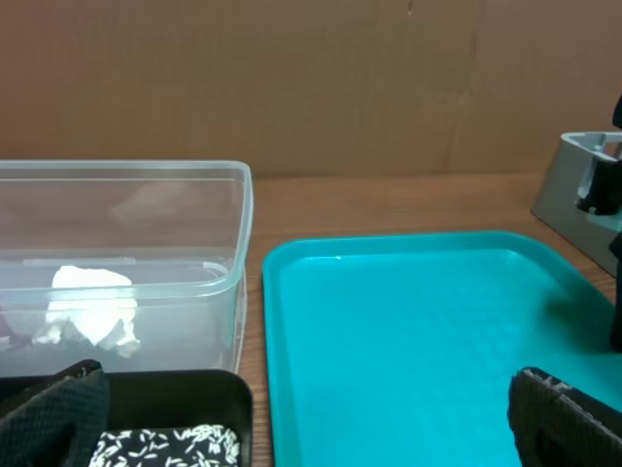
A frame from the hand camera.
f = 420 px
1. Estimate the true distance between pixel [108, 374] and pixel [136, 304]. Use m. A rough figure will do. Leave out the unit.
0.05
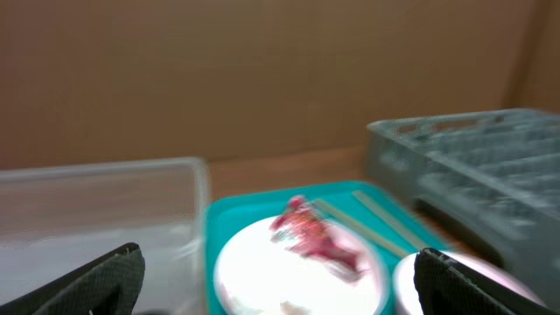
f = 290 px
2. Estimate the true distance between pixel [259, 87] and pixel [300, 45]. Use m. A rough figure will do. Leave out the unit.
0.12
